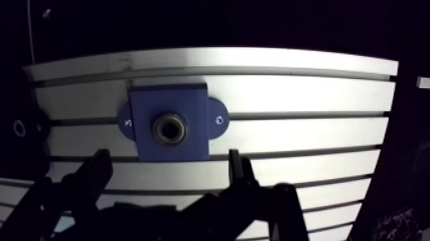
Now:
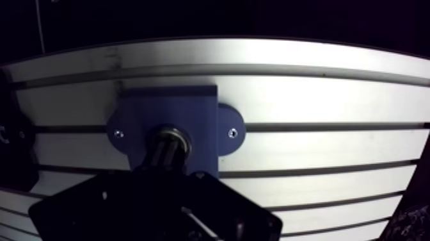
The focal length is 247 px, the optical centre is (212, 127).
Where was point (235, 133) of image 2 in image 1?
[221, 120]
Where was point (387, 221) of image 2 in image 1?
[360, 204]
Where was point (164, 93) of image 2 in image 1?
[167, 88]
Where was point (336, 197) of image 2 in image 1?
[310, 178]
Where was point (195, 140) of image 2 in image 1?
[191, 123]
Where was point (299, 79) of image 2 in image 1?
[270, 77]
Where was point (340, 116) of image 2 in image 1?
[305, 106]
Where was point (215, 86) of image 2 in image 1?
[205, 83]
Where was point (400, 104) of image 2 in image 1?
[357, 95]
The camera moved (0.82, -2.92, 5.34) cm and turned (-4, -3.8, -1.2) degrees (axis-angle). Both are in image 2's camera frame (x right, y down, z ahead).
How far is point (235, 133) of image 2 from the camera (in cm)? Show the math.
In image 1: (221, 120)
Lens distortion: small
With the camera's turn undone = (221, 120) rotated by (4, 3.8, 1.2) degrees = (238, 103)
Parallax in y = 103 − 133 = -30 px
Pixels from centre = 103 − 127 = -24 px
Depth = (focal length × move down − pixels from centre × move ahead) / parallax = (247 × (-2.92) − (-24) × 5.34) / (-30) = (-721.24 − (-128.16)) / (-30) = -593.08 / (-30) = 19.8 cm
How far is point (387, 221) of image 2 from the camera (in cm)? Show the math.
In image 1: (360, 204)
Lens distortion: too large to triangulate
Depth by eye ≈ 27.1 cm
